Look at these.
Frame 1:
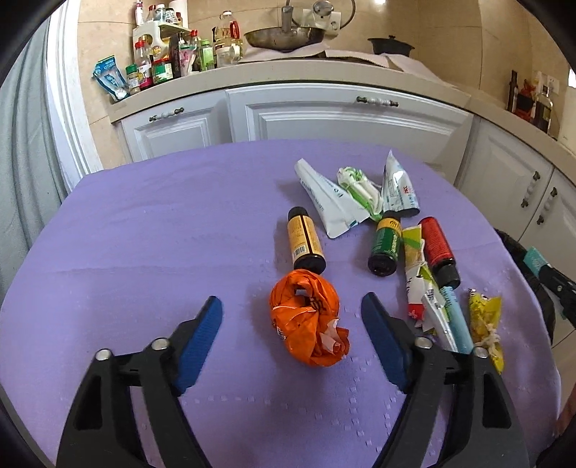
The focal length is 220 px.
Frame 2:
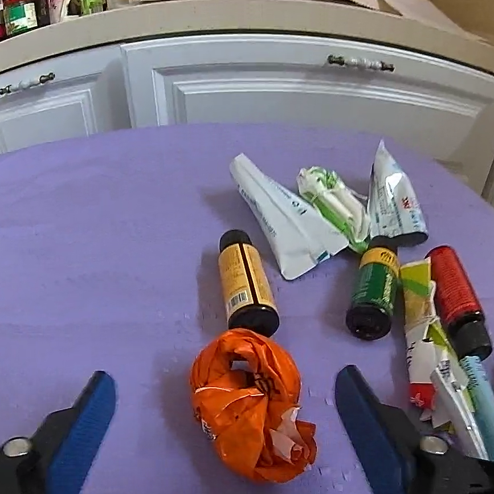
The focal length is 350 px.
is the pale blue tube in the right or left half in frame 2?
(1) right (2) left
(1)
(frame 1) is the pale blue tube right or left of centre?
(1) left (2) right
(2)
